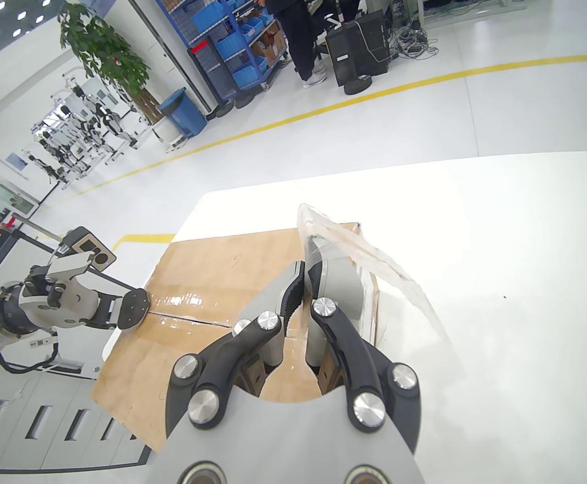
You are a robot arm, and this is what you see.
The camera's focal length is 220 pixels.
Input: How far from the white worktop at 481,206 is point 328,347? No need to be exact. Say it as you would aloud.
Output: forty-one centimetres
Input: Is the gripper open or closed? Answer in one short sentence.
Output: The gripper is nearly closed, with its fingers close together.
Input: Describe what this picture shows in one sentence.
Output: A robot gripper is over a cardboard box and a white table, holding a piece of clear plastic, with another robot arm at the left and a bright workshop floor behind.
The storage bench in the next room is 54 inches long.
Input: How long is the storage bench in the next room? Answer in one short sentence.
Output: The storage bench is 54 inches long.
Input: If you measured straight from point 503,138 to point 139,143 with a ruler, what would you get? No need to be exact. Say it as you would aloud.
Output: five hundred sixty-three centimetres
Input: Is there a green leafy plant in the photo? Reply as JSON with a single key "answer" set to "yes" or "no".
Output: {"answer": "yes"}
